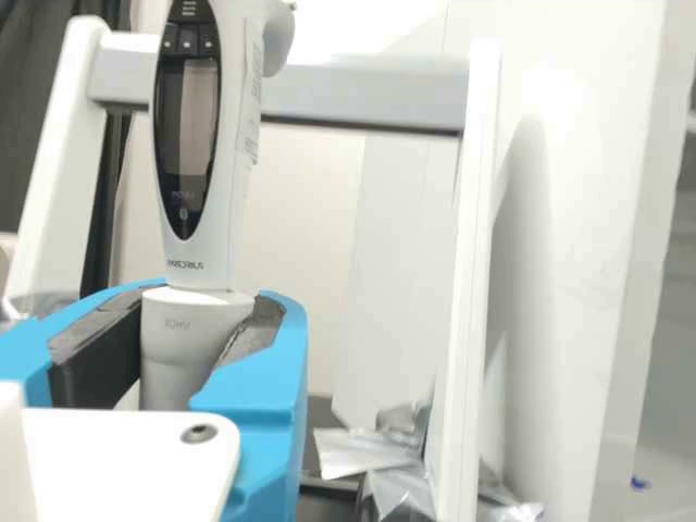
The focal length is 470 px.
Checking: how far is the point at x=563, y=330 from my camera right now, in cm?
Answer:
Somewhere near 29.0 centimeters.
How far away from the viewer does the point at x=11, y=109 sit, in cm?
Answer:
Its depth is about 101.9 centimeters.
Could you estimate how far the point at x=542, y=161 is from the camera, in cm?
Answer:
Close to 31.7 centimeters.
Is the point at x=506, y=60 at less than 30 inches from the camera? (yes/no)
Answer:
Yes.
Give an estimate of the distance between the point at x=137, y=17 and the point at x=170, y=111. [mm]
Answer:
The distance is about 1248 millimeters.
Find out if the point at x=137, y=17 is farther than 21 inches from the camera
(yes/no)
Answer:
Yes.
